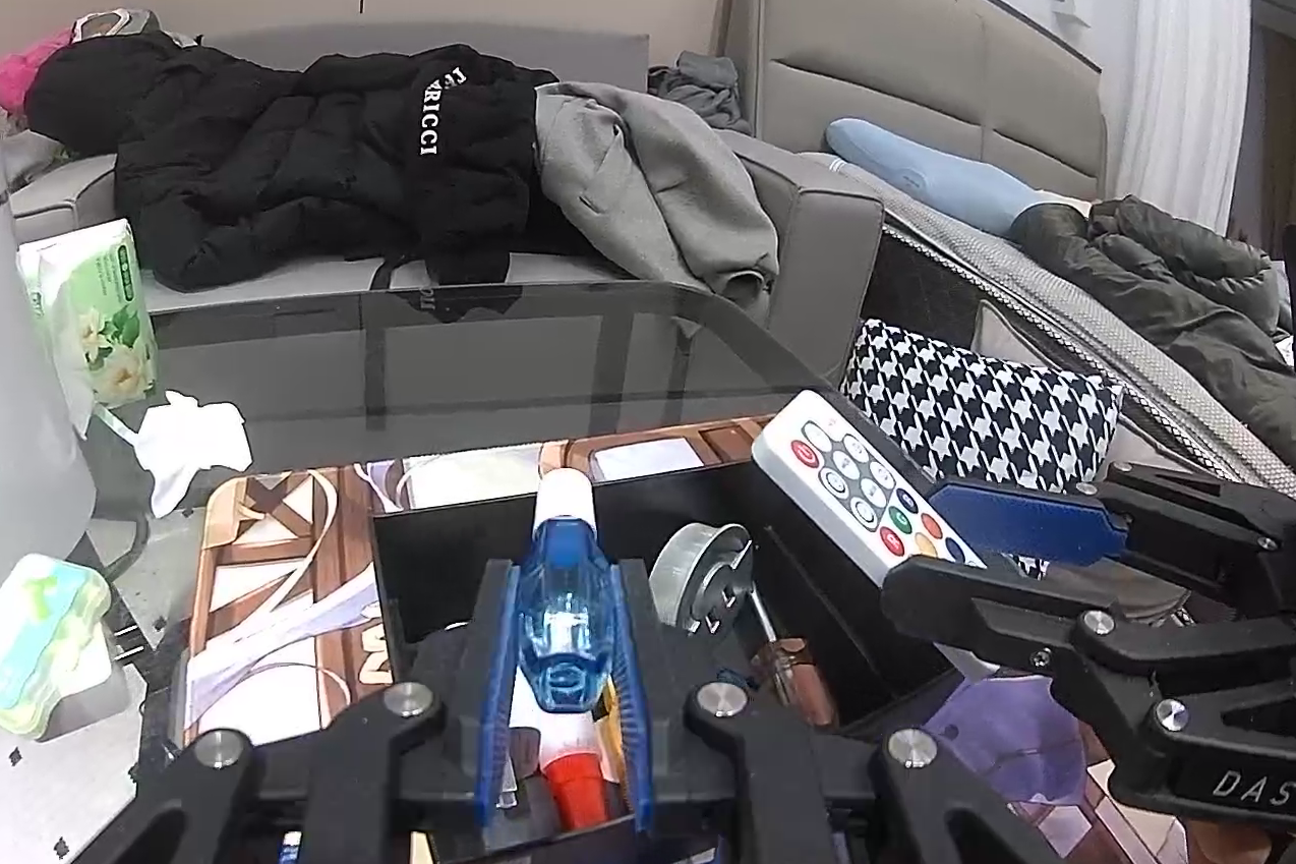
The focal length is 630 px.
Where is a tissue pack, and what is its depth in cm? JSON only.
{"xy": [76, 275], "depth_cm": 28.7}
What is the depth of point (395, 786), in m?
0.065
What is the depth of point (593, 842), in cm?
12.1
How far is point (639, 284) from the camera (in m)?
0.615
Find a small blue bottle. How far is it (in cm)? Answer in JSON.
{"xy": [569, 601], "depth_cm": 10.8}
